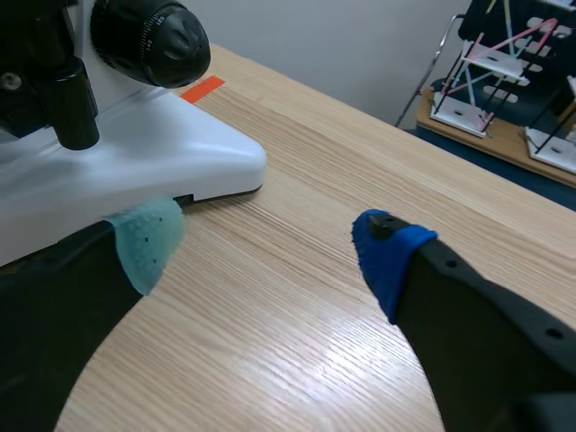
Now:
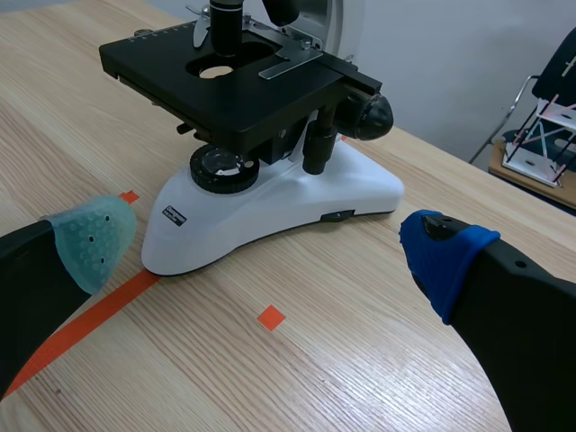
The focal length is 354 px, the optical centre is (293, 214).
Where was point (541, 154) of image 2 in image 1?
[469, 102]
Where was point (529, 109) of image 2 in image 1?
[455, 53]
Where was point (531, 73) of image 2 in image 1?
[456, 13]
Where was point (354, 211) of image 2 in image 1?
[192, 197]
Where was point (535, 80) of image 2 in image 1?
[460, 20]
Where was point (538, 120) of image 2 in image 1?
[464, 64]
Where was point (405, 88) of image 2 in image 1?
[327, 37]
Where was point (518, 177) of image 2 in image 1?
[446, 129]
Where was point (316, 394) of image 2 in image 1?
out of view
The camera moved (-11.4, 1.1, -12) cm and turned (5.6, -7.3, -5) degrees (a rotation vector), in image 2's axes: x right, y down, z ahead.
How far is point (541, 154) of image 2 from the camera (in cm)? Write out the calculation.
Same point in image 1: (469, 102)
Lens distortion: small
With the camera's turn undone = (469, 102) rotated by (-5.6, 7.3, 5) degrees = (532, 150)
Shift in x = 532 - 541 = -9 px, too small to triangulate
Depth: about 109.4 cm
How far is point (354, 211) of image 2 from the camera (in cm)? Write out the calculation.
Same point in image 1: (192, 197)
Lens distortion: small
With the camera's turn undone = (192, 197) rotated by (-5.6, 7.3, 5) degrees = (240, 225)
Shift in x = 240 - 354 = -114 px
Pixels from centre = 240 - 293 = -53 px
Depth = (focal length * move right - pixels from centre * move ahead) / shift = (354 * (-11.4) - (-53) * (-12)) / (-114) = (-4035.6 - 636) / (-114) = -4671.6 / (-114) = 41.0 cm
